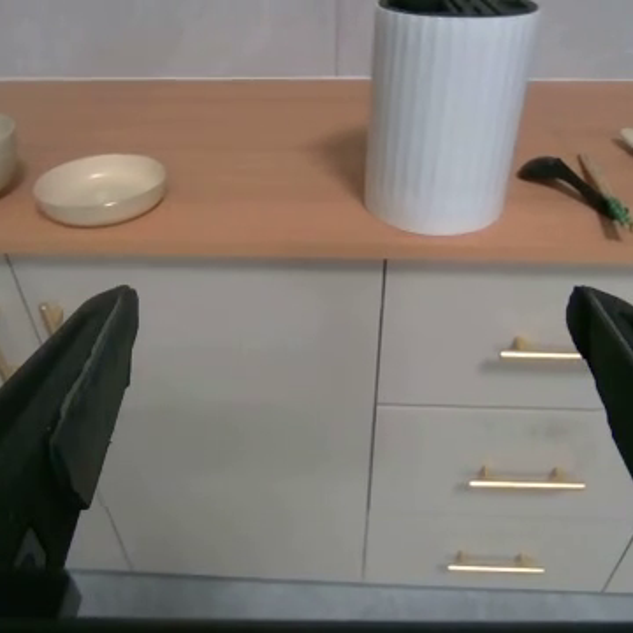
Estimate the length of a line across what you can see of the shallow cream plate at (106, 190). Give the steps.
Real size ≈ 13.2 cm
Edge pixels: (34, 190), (164, 190)
Size in the image = 164 - 34 = 130 px
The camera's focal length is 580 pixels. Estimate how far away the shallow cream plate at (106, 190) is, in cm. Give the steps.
Depth = focal length · real size / size in the image = 580 · 13.2 / 130 = 58.9 cm
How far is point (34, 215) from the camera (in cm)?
58.9
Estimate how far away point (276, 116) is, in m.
0.817
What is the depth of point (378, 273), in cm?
55.8
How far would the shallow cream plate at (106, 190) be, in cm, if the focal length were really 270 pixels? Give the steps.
Depth = focal length · real size / size in the image = 270 · 13.2 / 130 = 27.4 cm
